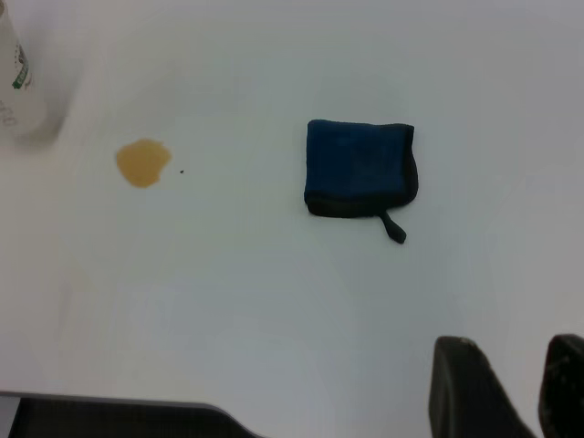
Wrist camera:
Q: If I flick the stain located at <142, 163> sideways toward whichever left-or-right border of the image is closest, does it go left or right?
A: left
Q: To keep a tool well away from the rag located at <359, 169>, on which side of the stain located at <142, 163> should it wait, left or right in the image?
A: left
